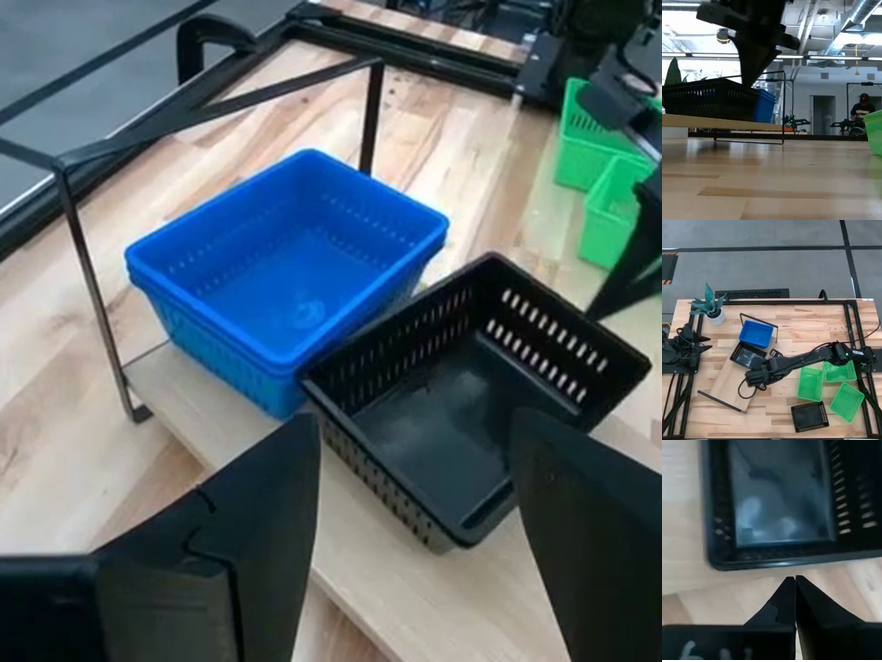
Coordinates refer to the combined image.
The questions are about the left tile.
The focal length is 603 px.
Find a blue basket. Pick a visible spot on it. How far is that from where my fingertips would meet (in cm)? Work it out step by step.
Where the fingertips would meet: pixel (414, 439), depth: about 11.0 cm
Blue basket: pixel (286, 273), depth: about 39.0 cm
Ahead = object depth - fingertip depth = 39.0 - 11.0 = 28.0 cm
Right of the fingertips: about -5.7 cm
Down from the fingertips: about -5.8 cm
Distance = sqrt(ahead^2 + right^2 + down^2) = sqrt(28.0^2 + (-5.7)^2 + (-5.8)^2) = 29.2 cm
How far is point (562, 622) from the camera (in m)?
0.085
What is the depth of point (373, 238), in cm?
39.5
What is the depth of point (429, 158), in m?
0.631
